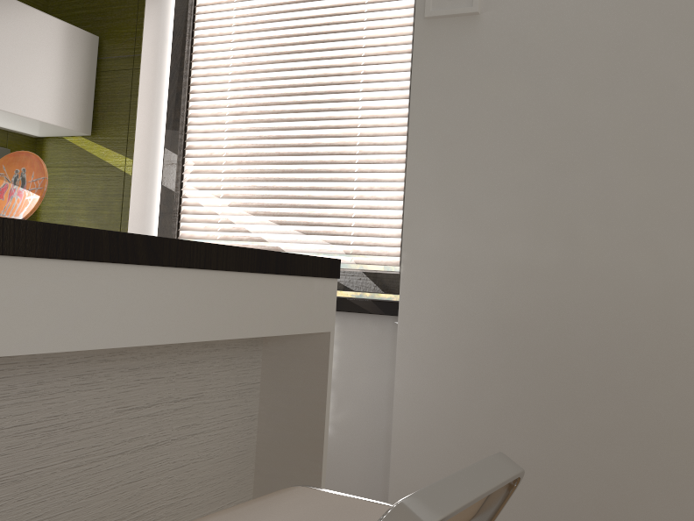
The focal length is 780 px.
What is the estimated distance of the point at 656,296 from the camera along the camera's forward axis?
89.1 inches

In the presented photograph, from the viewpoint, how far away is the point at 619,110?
233cm

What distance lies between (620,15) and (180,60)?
1834 mm

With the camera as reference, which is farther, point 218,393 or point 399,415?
point 399,415

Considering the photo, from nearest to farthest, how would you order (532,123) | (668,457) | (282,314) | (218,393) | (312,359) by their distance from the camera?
(282,314) < (218,393) < (312,359) < (668,457) < (532,123)

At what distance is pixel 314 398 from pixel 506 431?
68 cm

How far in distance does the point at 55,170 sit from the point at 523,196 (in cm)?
207

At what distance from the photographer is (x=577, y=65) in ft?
7.82

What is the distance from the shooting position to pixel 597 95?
235cm

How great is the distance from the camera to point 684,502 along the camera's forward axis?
2211 millimetres

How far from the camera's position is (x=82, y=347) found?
123cm

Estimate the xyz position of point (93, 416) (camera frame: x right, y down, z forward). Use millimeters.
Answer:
(-509, 312, 1553)

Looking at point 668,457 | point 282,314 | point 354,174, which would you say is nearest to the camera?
point 282,314

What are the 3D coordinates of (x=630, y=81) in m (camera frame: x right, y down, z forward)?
(0.84, -0.53, 2.32)

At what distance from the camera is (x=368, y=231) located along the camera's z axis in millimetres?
2976

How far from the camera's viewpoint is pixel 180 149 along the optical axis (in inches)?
130

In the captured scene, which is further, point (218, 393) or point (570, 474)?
point (570, 474)

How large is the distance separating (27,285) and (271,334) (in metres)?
0.74

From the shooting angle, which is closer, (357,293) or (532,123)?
(532,123)

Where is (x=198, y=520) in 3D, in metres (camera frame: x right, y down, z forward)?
(-0.20, 0.35, 1.07)

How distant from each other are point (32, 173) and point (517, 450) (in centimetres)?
160

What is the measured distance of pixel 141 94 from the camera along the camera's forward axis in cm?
323

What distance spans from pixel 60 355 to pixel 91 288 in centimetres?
29
